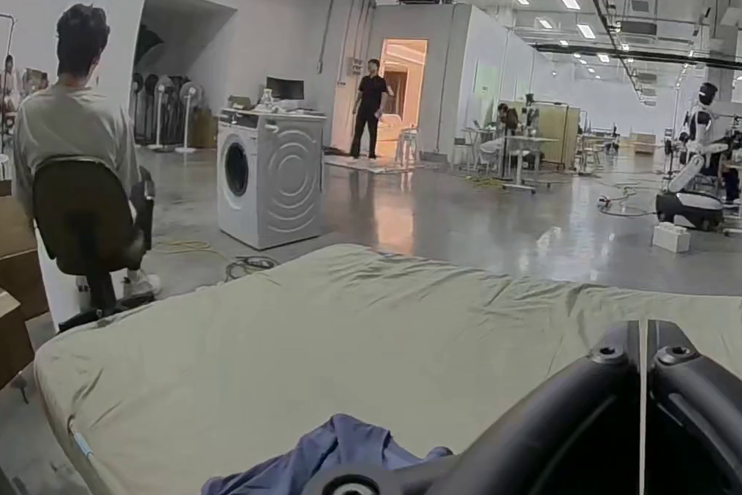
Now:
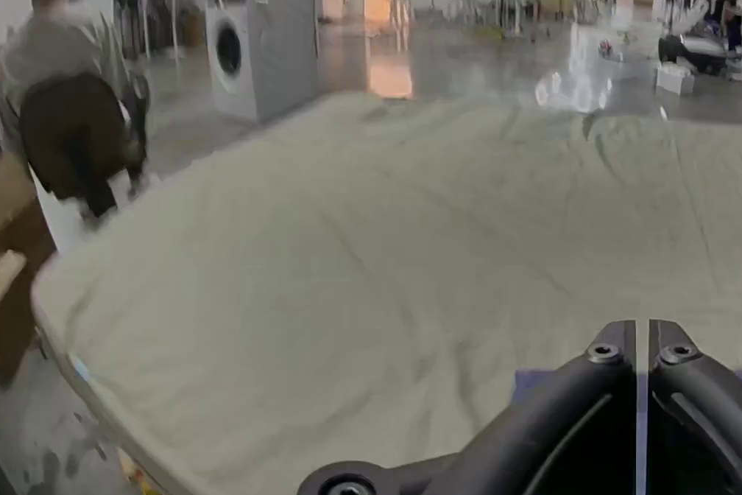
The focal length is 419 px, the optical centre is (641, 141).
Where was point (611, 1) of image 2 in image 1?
[613, 150]
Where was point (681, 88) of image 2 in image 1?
[677, 245]
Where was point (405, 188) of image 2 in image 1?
[394, 353]
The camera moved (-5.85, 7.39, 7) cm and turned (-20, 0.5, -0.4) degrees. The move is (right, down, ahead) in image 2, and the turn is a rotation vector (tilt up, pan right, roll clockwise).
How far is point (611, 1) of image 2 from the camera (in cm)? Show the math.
In image 1: (613, 150)
Lens distortion: small
Without the rotation = (613, 150) rotated by (20, -0.5, 0.4) degrees = (608, -2)
Parallax in x = 608 - 611 = -3 px, too small to triangulate
Depth ≈ 732.4 cm
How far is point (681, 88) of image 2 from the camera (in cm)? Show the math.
In image 1: (677, 245)
Lens distortion: small
Without the rotation = (677, 245) rotated by (20, -0.5, 0.4) degrees = (672, 97)
Parallax in x = 672 - 681 = -9 px, too small to triangulate
Depth ≈ 341.5 cm
